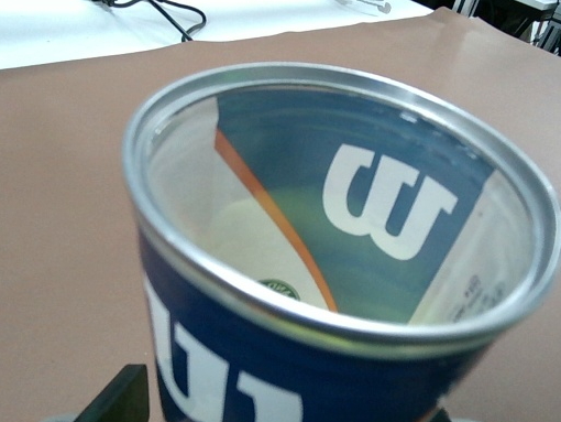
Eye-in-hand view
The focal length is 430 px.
[request] depth of the spot at <1, 190>
[reply] 35.4 cm
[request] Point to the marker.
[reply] not found
